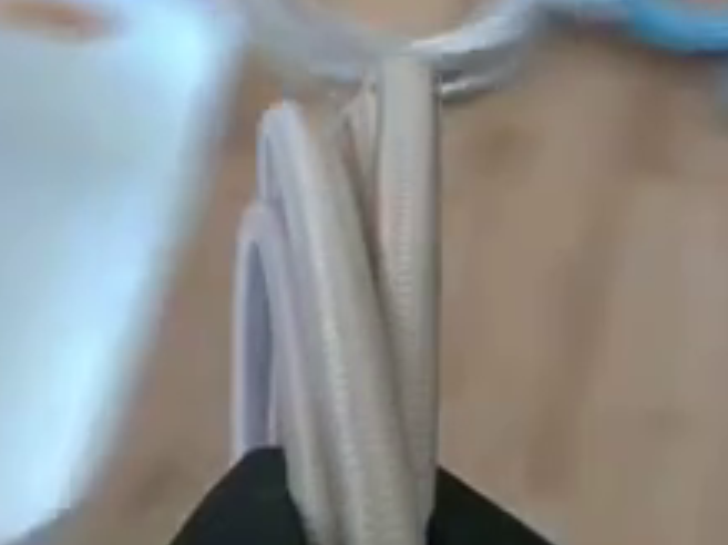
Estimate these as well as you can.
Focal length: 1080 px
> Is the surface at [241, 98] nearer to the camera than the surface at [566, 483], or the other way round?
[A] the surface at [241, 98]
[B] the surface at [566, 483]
B
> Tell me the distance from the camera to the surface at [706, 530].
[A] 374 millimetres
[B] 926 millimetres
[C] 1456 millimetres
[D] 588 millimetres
A
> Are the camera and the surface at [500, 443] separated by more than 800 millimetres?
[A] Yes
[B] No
B
